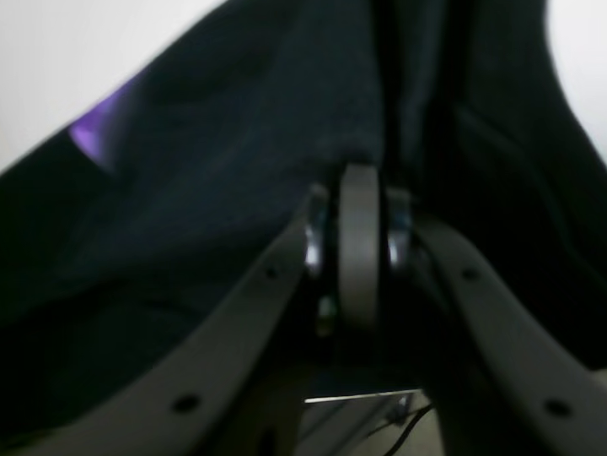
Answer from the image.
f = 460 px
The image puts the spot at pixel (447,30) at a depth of 155 mm.
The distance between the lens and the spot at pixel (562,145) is 142 mm.
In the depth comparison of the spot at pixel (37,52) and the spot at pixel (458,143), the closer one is the spot at pixel (458,143).
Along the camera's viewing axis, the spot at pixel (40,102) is 338 mm out.
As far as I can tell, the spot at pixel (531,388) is 56 mm from the camera.
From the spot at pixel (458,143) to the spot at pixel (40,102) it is 294 mm.
